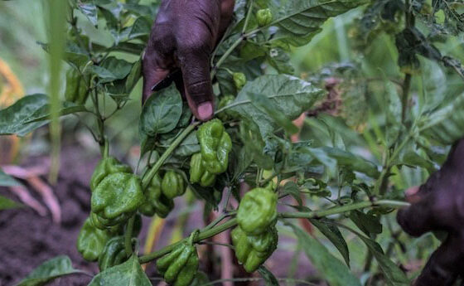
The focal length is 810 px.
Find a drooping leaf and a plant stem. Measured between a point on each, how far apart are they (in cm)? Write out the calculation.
Drooping leaf: pixel (277, 99), depth ~ 71.2 cm
Plant stem: pixel (282, 215), depth ~ 67.3 cm
Difference in the image plane ~ 9.8 cm
Depth difference = 71.2 - 67.3 = 3.9 cm
Straight-line distance = sqrt(difference in the image plane**2 + depth difference**2) = sqrt(9.8**2 + 3.9**2) = 10.5 cm
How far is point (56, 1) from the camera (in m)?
0.484
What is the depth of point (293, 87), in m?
0.703
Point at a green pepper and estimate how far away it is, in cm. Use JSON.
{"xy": [215, 146], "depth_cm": 69.0}
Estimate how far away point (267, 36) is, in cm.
77.7
